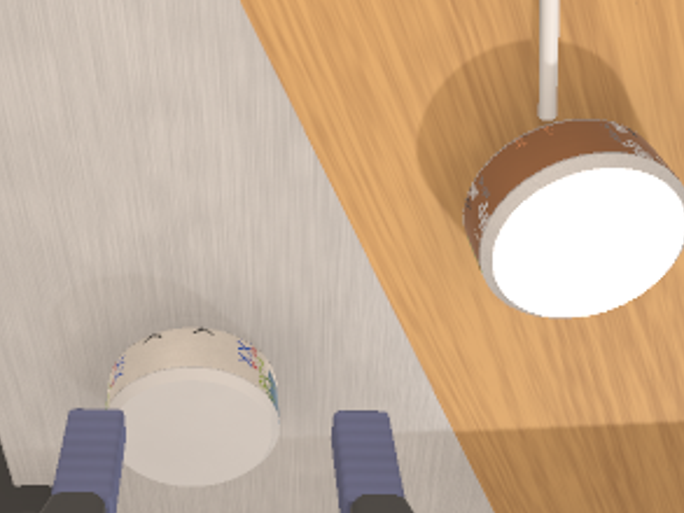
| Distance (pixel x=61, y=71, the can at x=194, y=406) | 7 inches. |
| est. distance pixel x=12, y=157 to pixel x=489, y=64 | 8 inches. |
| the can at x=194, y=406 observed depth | 15 inches. |
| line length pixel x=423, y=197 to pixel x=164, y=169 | 4 inches. |
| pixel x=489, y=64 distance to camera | 13 inches. |
